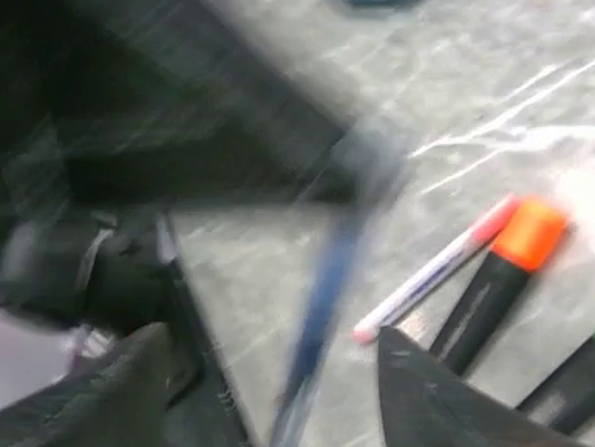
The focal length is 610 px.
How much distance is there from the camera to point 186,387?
0.450m

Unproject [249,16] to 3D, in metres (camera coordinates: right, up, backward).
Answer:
(-0.045, 0.192, -0.579)

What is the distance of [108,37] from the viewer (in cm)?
13.8

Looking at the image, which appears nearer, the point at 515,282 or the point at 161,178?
the point at 161,178

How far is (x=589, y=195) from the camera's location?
325 millimetres

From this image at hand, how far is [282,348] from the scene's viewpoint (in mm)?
414

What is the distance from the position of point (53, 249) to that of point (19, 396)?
26.0 centimetres

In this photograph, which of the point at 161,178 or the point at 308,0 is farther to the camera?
the point at 308,0

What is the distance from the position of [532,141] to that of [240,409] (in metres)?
0.257

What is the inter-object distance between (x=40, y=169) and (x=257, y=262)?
0.314 metres

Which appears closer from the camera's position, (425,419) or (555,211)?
(425,419)

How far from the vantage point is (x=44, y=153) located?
14.8 cm

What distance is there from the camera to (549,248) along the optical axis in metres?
0.317

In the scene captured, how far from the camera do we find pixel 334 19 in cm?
50.4

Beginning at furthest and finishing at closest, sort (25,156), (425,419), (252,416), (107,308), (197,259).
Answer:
1. (197,259)
2. (107,308)
3. (252,416)
4. (25,156)
5. (425,419)

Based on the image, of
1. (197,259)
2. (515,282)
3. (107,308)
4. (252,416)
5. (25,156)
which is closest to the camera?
(25,156)

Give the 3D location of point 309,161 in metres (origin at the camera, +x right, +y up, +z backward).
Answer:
(0.003, 0.014, -0.138)

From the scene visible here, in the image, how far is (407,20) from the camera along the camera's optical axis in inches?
17.82

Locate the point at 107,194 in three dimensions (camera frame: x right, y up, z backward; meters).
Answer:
(-0.048, 0.007, -0.155)

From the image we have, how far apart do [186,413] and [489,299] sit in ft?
0.795

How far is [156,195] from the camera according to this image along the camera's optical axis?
15.2 cm

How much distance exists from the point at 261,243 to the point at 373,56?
162mm

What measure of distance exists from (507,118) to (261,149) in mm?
272
